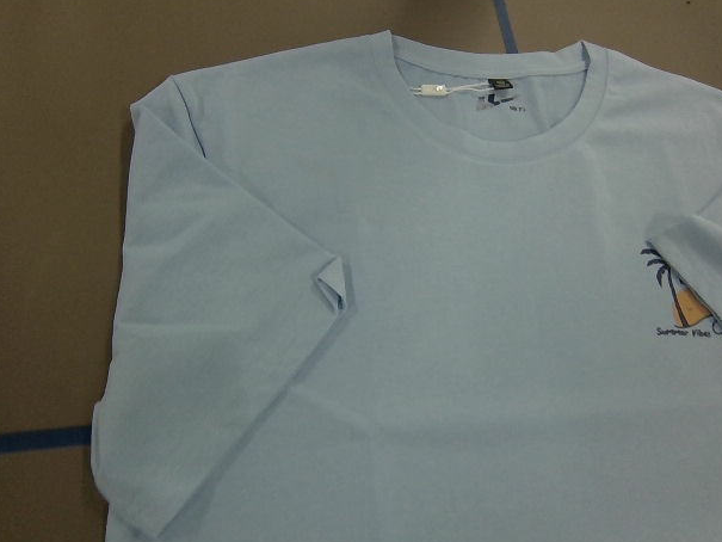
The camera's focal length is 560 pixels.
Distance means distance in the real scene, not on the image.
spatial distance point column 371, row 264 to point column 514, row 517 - 16 centimeters
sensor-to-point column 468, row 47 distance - 43 centimeters
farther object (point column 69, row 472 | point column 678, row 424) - Point column 678, row 424
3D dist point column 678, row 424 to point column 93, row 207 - 38 centimeters
